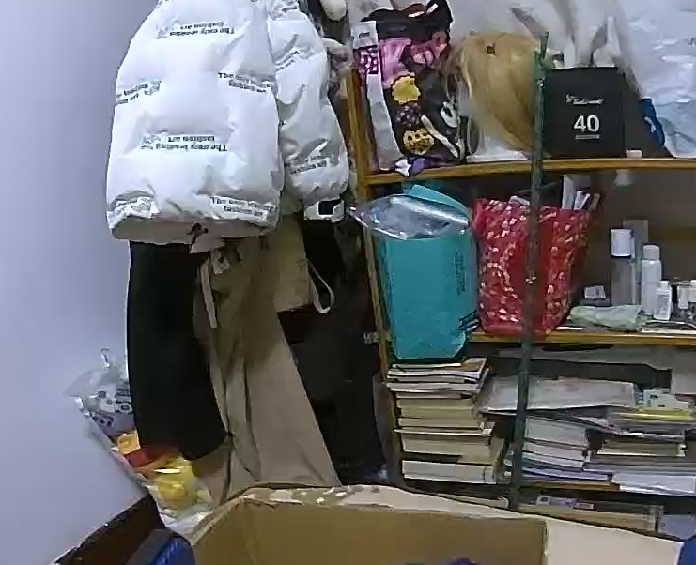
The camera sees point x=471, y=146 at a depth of one hundred thirteen centimetres.
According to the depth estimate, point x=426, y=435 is one hundred eighteen centimetres from the camera.
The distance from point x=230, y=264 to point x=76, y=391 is forty-four centimetres.
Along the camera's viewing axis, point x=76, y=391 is one hundred fourteen centimetres out.
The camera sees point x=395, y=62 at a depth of one hundred one centimetres.
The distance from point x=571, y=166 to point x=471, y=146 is twenty-four centimetres.
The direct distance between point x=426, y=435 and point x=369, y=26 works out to eighty-two centimetres.
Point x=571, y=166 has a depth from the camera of ninety-five centimetres.
